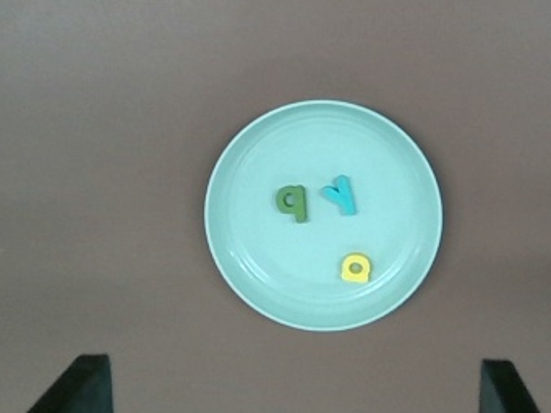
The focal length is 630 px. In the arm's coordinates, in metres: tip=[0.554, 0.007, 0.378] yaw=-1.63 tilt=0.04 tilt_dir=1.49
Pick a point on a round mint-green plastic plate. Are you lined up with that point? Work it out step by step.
Round mint-green plastic plate: at (373, 206)
Spot straight below the gripper: (345, 164)
Offset right in the image ~ 0.024 m
Offset up in the image ~ -0.038 m
Image right, in the arm's axes = (cos(yaw), sin(yaw)) = (cos(-1.63), sin(-1.63)) = (-0.059, -0.998)
Image up, in the arm's axes = (-sin(yaw), cos(yaw)) = (0.998, -0.059)
Move = offset right * image right + offset up * image up = 0.024 * (-0.059, -0.998) + (-0.038) * (0.998, -0.059) = (-0.039, -0.022) m
Goal = tip + move = (0.554, 0.007) + (-0.039, -0.022) = (0.515, -0.015) m
Length of the move = sqrt((-0.039)**2 + (-0.022)**2) = 0.045 m
Lined up (within 0.02 m)? 0.045 >= 0.02, so no
